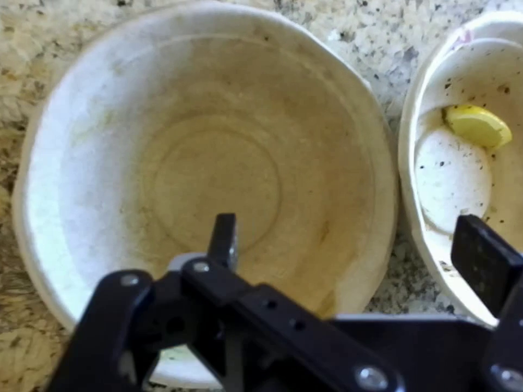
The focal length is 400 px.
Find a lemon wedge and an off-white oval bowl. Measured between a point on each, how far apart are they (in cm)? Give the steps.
Lemon wedge: at (472, 121), depth ≈ 29.6 cm
Off-white oval bowl: at (207, 117), depth ≈ 26.5 cm
Difference in the image plane ≈ 19.1 cm
Depth difference = 29.6 - 26.5 = 3.1 cm
Straight-line distance = sqrt(difference in the image plane^2 + depth difference^2) = sqrt(19.1^2 + 3.1^2) = 19.3 cm
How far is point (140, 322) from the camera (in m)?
0.096
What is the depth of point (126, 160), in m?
0.247
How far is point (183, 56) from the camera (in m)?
0.226
